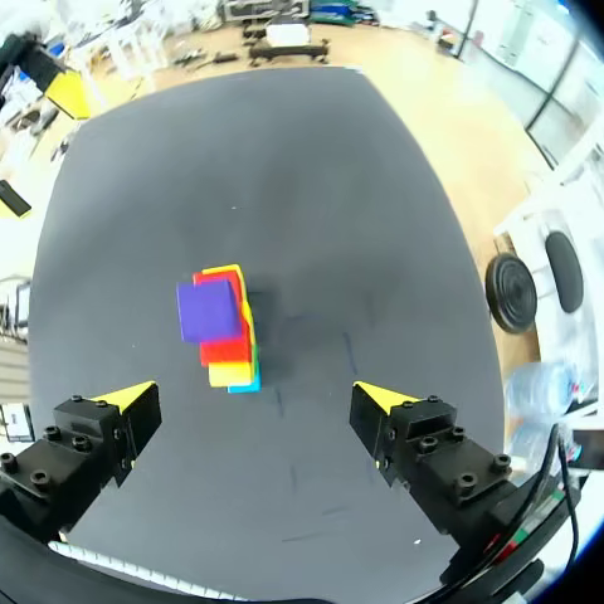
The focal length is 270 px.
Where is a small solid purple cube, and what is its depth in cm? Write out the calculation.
Pixel: (208, 305)
Edges: (204, 283), (212, 340)
Apparent size = √((212 − 204)² + (340 − 283)²) = 58 px
True size ≈ 3.5 cm
Distance = focal length × true size / apparent size = 270 × 3.5 / 58 = 16.3 cm
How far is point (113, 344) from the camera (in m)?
0.286
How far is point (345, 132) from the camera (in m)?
0.353
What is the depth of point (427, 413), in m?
0.065
